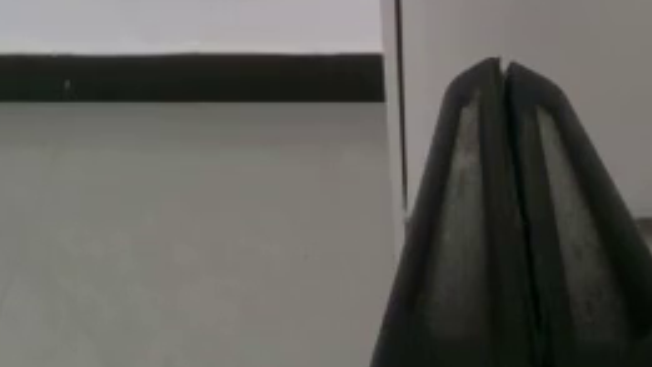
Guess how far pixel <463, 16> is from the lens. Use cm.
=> Roughly 58.5 centimeters
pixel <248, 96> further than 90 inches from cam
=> No
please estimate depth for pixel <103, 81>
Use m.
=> Roughly 1.110 meters
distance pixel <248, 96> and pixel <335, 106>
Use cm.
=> Roughly 11.6 centimeters
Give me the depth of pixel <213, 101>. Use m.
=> Roughly 1.120 meters
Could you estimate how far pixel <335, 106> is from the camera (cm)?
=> Roughly 109.9 centimeters
